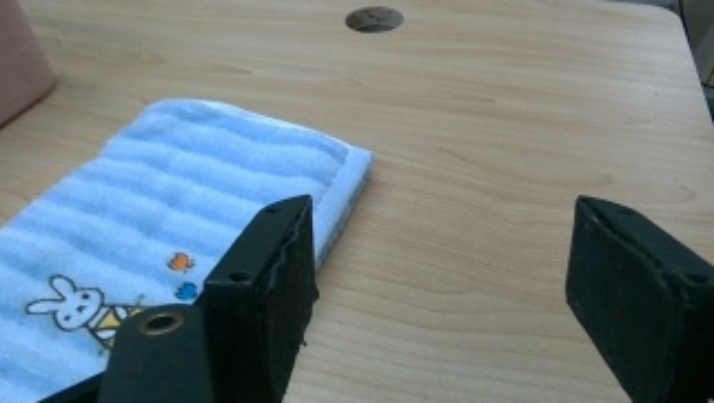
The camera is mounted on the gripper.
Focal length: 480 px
Q: The towel @ (156, 224) vs pixel (590, 313): is the first one nearer the camera? Answer yes or no.
A: no
Q: Along the viewing direction, how far away is pixel (120, 171) (cm)?
A: 25.7 cm
Q: Ranking pixel (559, 49) and pixel (551, 315) by distance from the camera, which comes out farther?
A: pixel (559, 49)
